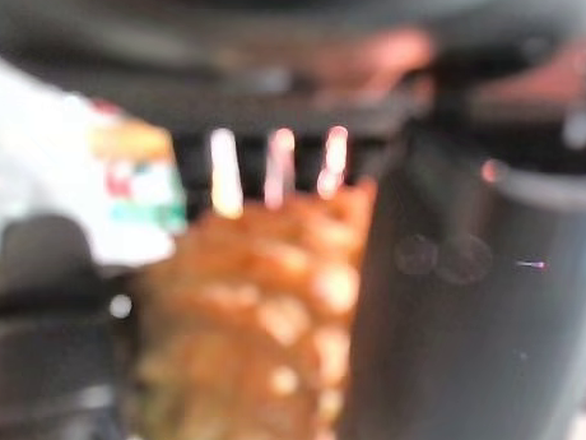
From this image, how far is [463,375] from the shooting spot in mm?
52

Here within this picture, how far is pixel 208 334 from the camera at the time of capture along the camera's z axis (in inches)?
4.11

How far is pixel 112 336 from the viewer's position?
0.090 meters

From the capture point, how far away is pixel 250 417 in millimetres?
99

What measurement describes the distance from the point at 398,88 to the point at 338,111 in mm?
16

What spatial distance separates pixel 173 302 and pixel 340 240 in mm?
53

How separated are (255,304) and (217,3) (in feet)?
0.263

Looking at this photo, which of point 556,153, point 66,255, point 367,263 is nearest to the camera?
point 556,153

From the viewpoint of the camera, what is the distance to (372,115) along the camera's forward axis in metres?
0.075

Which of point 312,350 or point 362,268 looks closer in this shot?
point 362,268

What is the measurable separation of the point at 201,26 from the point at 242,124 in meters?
0.034

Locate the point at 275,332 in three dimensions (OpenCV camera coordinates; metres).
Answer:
(-0.005, 0.031, 0.105)

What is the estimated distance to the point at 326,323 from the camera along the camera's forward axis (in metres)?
0.110

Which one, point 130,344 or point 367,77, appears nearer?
point 367,77

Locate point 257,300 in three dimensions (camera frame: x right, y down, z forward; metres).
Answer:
(-0.010, 0.023, 0.110)

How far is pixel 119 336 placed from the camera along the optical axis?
10.2cm

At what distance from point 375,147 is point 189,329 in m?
0.078

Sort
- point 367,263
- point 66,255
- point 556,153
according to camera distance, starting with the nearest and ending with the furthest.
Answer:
1. point 556,153
2. point 367,263
3. point 66,255

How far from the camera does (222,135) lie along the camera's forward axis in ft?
0.387

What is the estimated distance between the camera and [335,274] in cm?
11.5

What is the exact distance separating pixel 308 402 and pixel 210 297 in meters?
0.040

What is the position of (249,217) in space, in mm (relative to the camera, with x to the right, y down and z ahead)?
(-15, -1, 127)

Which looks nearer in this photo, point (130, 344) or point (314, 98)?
point (314, 98)
